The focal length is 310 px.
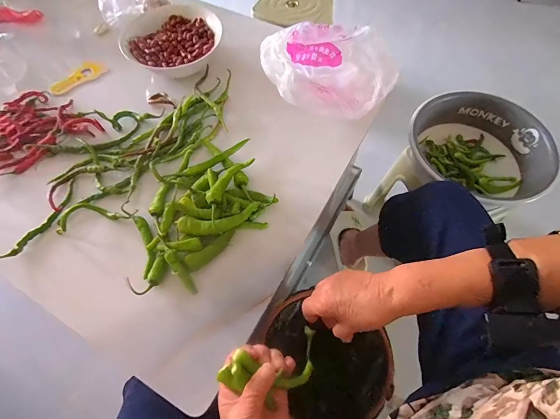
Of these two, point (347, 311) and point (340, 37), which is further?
point (340, 37)

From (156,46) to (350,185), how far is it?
617 millimetres

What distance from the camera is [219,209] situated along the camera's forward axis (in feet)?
1.47

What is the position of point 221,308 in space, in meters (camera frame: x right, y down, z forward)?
(-0.078, 0.133, 0.417)

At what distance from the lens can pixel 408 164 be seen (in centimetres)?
81.2

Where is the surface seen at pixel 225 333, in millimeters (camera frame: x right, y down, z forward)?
(-71, 162, 408)

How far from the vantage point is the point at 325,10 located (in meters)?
1.15

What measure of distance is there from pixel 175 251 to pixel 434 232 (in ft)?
1.57

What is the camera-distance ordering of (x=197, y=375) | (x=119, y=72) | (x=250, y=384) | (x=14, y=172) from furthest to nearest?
(x=119, y=72) > (x=14, y=172) > (x=197, y=375) > (x=250, y=384)

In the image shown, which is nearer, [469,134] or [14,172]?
[14,172]

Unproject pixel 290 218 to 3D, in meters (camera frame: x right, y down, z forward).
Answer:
(0.016, 0.014, 0.489)

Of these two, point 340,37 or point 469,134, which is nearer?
point 340,37

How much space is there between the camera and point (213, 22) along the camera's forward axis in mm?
635

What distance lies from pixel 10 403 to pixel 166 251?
2.757 feet

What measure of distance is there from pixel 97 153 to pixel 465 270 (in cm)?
57.3

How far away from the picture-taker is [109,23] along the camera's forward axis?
28.15 inches

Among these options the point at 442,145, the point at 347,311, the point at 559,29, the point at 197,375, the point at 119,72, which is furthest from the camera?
the point at 559,29

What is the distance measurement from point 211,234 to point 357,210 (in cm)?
75.4

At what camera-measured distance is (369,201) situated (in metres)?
1.05

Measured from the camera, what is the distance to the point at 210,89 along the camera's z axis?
62.7 centimetres

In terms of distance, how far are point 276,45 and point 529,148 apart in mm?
643

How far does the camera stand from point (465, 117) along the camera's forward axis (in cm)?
80.1

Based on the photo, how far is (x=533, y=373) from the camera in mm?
354
